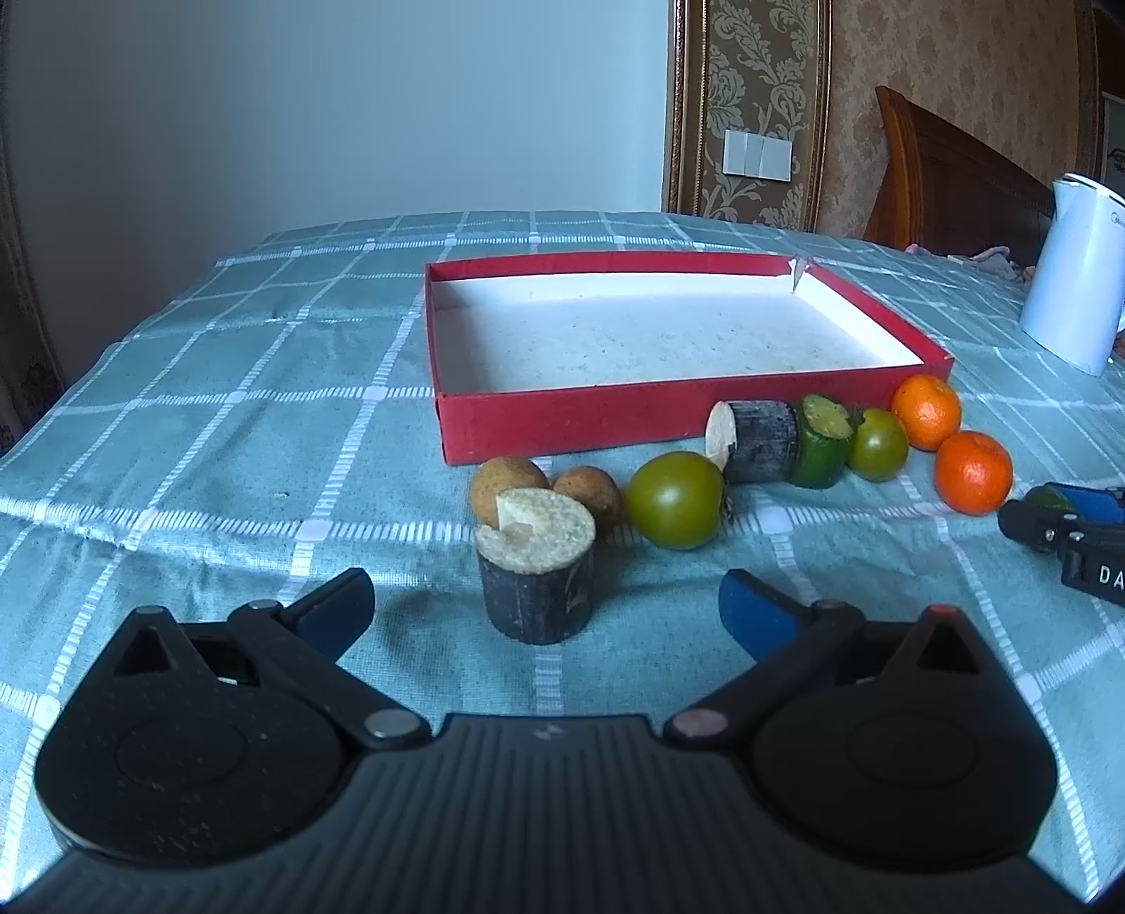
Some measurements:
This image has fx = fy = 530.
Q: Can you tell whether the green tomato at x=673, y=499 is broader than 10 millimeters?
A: yes
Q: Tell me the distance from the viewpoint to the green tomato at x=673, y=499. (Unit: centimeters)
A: about 16.9 centimeters
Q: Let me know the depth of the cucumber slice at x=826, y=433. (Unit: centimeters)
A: about 20.0 centimeters
